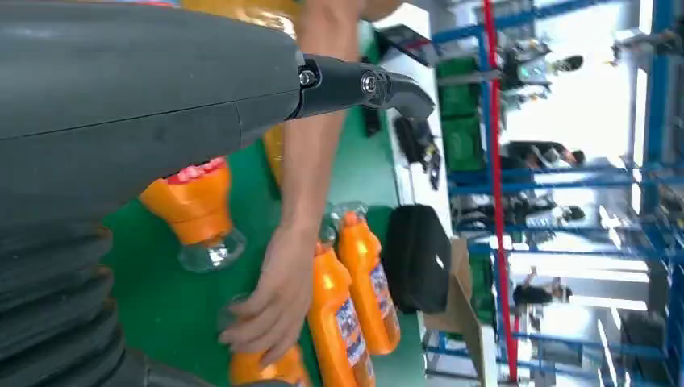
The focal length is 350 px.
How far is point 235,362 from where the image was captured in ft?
1.259

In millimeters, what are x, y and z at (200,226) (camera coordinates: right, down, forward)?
(-136, 29, 319)

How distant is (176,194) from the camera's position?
0.964ft

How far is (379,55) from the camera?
2.792ft

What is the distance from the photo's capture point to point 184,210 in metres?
0.302

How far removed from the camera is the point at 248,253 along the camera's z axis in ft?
1.464

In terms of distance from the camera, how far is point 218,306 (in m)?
0.397

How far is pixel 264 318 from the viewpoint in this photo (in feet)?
1.184

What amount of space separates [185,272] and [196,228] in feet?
0.247

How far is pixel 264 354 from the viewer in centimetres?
37.9

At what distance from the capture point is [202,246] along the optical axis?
0.332 m

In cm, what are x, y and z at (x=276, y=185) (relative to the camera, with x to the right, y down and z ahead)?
(-10.5, -1.6, 51.0)

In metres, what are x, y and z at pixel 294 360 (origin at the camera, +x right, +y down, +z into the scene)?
(-0.065, 0.202, 0.421)
